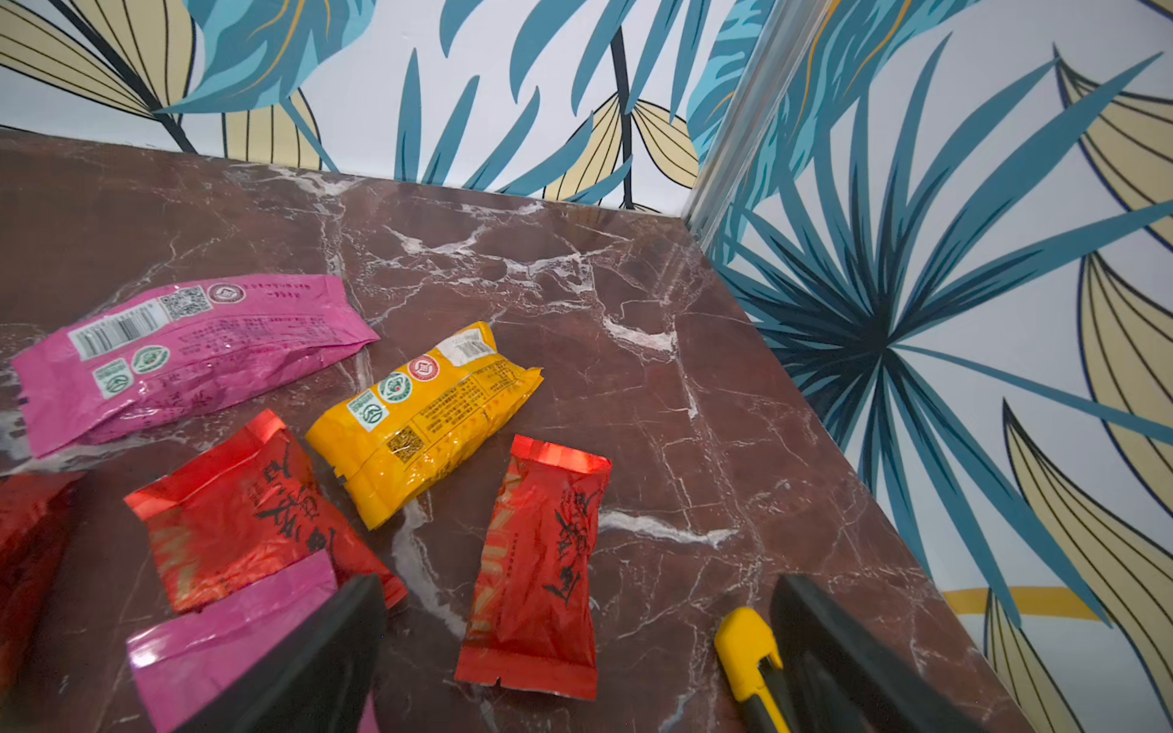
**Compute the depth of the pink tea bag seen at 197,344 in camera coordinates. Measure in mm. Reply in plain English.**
The z-distance from the camera to the pink tea bag seen at 197,344 is 193 mm.

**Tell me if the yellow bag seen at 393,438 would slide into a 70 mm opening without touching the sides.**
yes

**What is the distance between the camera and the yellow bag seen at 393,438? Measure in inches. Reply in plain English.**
The z-distance from the camera to the yellow bag seen at 393,438 is 7.6 in.

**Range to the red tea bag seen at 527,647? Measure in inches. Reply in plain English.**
The distance between the lens and the red tea bag seen at 527,647 is 6.4 in.

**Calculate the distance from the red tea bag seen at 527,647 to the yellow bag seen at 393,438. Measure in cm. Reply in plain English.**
The straight-line distance between the red tea bag seen at 527,647 and the yellow bag seen at 393,438 is 10.2 cm.

